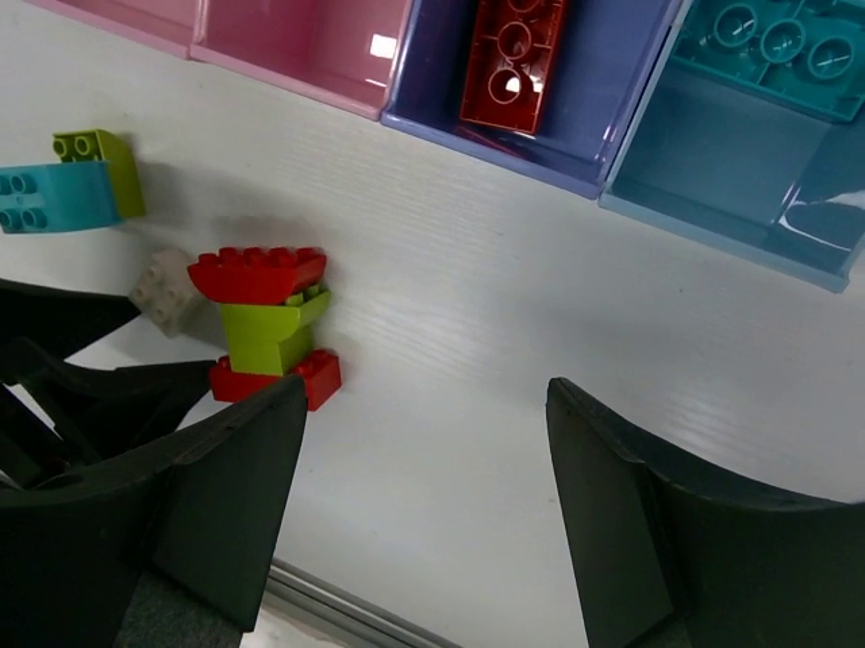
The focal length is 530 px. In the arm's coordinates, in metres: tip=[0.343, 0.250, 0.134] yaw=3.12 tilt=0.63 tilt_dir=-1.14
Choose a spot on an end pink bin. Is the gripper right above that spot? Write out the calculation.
End pink bin: at (329, 50)
Spot straight below the gripper: (506, 288)
Offset right in the image ~ -0.084 m
Offset up in the image ~ 0.107 m
Image right, in the arm's axes = (cos(yaw), sin(yaw)) = (cos(3.12), sin(3.12)) = (-1.000, 0.022)
Image up, in the arm's axes = (-sin(yaw), cos(yaw)) = (-0.022, -1.000)
Move = offset right * image right + offset up * image up = -0.084 * (-1.000, 0.022) + 0.107 * (-0.022, -1.000) = (0.082, -0.109) m
Target = tip + move = (0.343, 0.250) + (0.082, -0.109) = (0.425, 0.141) m
Length of the move = sqrt(0.082**2 + (-0.109)**2) = 0.136 m
Lined up (within 0.02 m)? 0.136 >= 0.02, so no
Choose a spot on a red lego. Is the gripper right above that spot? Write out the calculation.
Red lego: at (515, 43)
Spot straight below the gripper: (506, 288)
Offset right in the image ~ 0.005 m
Offset up in the image ~ 0.102 m
Image right, in the arm's axes = (cos(yaw), sin(yaw)) = (cos(3.12), sin(3.12)) = (-1.000, 0.022)
Image up, in the arm's axes = (-sin(yaw), cos(yaw)) = (-0.022, -1.000)
Move = offset right * image right + offset up * image up = 0.005 * (-1.000, 0.022) + 0.102 * (-0.022, -1.000) = (-0.007, -0.102) m
Target = tip + move = (0.343, 0.250) + (-0.007, -0.102) = (0.336, 0.148) m
Length of the move = sqrt((-0.007)**2 + (-0.102)**2) = 0.102 m
Lined up (within 0.02 m)? 0.102 >= 0.02, so no
